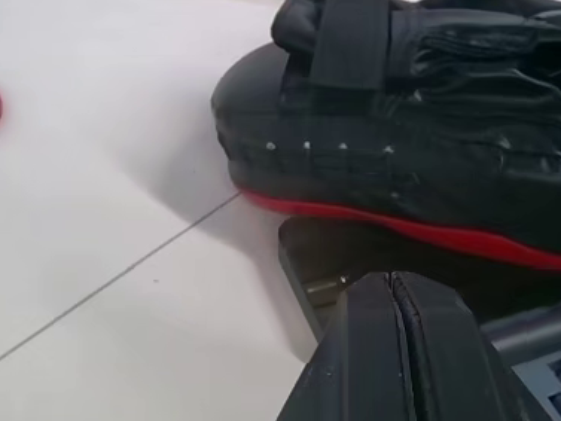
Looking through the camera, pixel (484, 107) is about 225 mm away.
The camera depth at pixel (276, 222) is 284 mm.
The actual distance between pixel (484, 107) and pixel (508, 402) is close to 183 mm.
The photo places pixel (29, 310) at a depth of 242 mm.
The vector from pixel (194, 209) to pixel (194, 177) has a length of 25 mm.
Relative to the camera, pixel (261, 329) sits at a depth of 234 mm.
